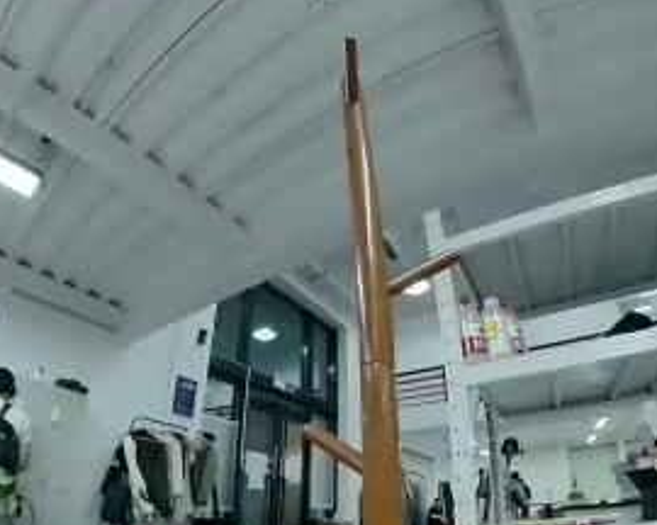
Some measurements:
Q1. How much larger is the depth of the spot at column 169, row 346 than that of the spot at column 81, row 465?
A1. 131 centimetres

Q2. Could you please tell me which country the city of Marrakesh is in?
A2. Marrakesh is in Morocco.

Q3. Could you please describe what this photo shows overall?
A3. A tall brown wooden stand with angled pegs rises through the middle of the view, seen from below under a pale ridged ceiling. To the right is a light metal shelving unit holding some bottles, and to the left clothes hang on a rail near a dark-framed glass door. A person is partly visible at the far left edge.

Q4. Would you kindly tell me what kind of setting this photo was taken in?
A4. It was taken indoors, in a workshop-like room with white walls and metal shelving.

Q5. When you look at this picture and think about how far things are from the camera, which would you say is nearer, the spot at column 210, row 249 or the spot at column 419, row 256?
A5. the spot at column 210, row 249

Q6. Is the rack pole @ column 368, row 324 more in the foreground than the spot at column 322, row 305? Return a boolean.
A6. true

